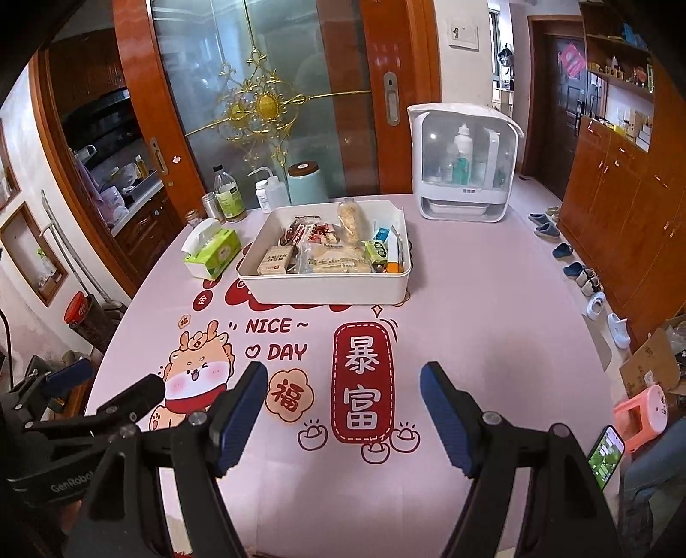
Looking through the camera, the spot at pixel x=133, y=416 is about 9.1cm away.
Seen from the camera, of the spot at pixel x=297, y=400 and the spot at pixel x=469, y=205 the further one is the spot at pixel x=469, y=205.
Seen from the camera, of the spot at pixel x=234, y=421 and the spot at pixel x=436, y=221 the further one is the spot at pixel x=436, y=221.
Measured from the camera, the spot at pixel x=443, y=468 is 28.2cm away.
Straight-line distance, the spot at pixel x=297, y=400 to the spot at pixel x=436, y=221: 54.7cm.
